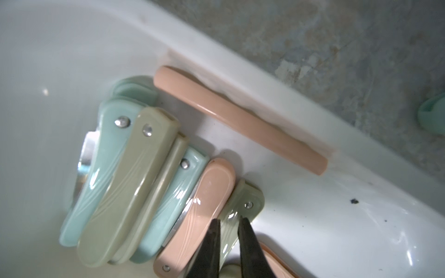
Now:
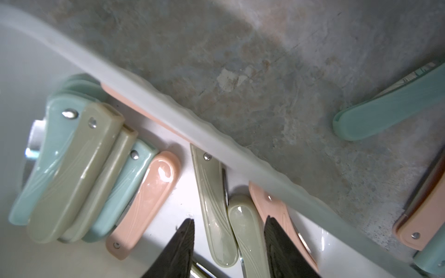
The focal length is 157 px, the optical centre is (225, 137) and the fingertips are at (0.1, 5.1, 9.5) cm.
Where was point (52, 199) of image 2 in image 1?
[104, 218]
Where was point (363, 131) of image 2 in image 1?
out of view
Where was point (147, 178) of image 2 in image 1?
[200, 189]
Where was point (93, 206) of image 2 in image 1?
[142, 224]
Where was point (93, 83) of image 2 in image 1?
[143, 87]
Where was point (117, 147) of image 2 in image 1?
[170, 156]
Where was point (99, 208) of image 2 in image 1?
[149, 226]
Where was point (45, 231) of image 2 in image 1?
[97, 254]
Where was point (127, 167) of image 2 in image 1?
[177, 178]
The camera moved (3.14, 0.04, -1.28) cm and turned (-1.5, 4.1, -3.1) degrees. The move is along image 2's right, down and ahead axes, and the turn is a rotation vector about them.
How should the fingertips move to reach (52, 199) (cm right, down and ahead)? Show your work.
In image 1: (104, 218)
Lens distortion: small
Corrected for the turn = (104, 218) rotated by (1.5, -4.1, 3.1) degrees = (82, 210)
Parallax in x = 82 − 52 = 30 px
Pixels from centre = 82 − 225 = -143 px
Depth = (focal length × move right − pixels from centre × move ahead) ÷ parallax = (157 × 3.14 − (-143) × (-1.28)) ÷ 30 = (492.98 − 183.04) ÷ 30 = 309.94 ÷ 30 = 10.3 cm
Right of the camera ≈ -11.4 cm
Down from the camera ≈ 3.8 cm
Offset = (right, down, depth) − fingertips = (-11.4, 3.8, 10.3) − (0.1, 5.1, 9.5) = (-11.5, -1.3, 0.8) cm
Would the fingertips close on that exact spot? no
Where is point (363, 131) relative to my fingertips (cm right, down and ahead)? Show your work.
In image 1: out of view, so can't triangulate
Estimated depth ≈ 11.1 cm
Right of the camera = (x − centre x) × depth ÷ focal length = (363 − 225) × 11.1 ÷ 157 = 9.8 cm
Down from the camera = (y − centre y) × depth ÷ focal length = (131 − 137) × 11.1 ÷ 157 = -0.4 cm
Offset = (right, down, depth) − fingertips = (9.8, -0.4, 11.1) − (0.1, 5.1, 9.5) = (9.7, -5.5, 1.6) cm
Would the fingertips close on that exact spot? no
